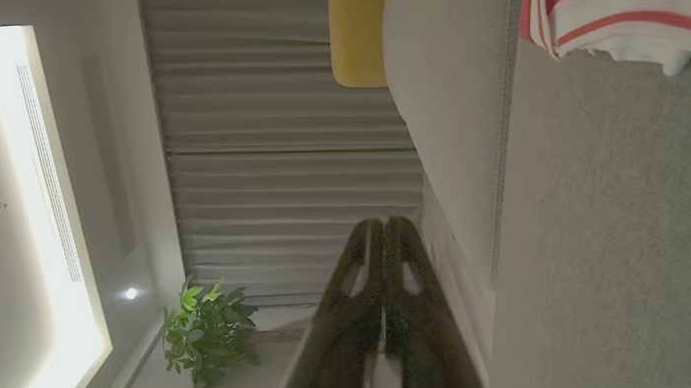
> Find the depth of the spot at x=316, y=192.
Approximately 3.968 meters
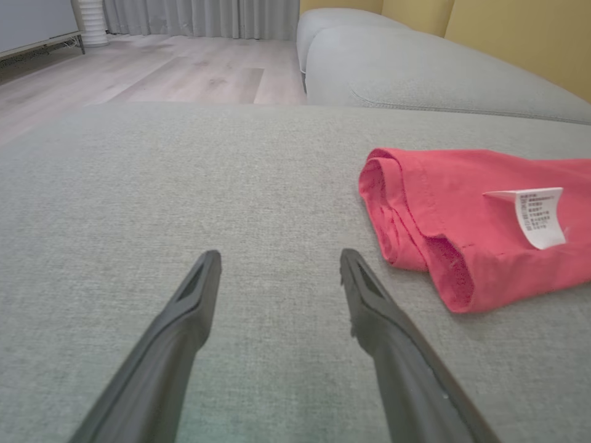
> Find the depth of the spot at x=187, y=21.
Approximately 3.094 meters
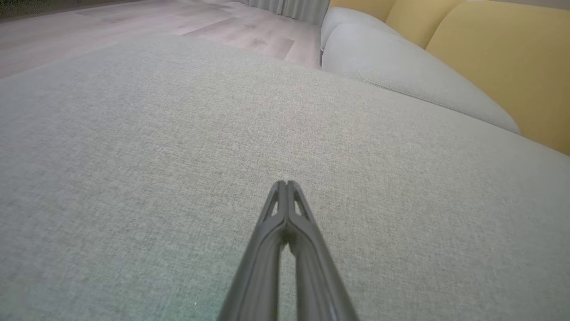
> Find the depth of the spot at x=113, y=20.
Approximately 1.399 meters
